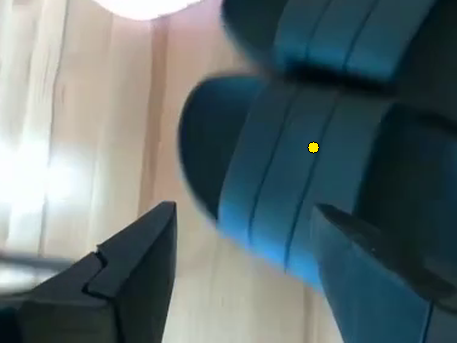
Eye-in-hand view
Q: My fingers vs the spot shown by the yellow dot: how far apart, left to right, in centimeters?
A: right 3.4
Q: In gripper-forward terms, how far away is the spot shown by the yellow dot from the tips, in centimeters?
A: 6.2
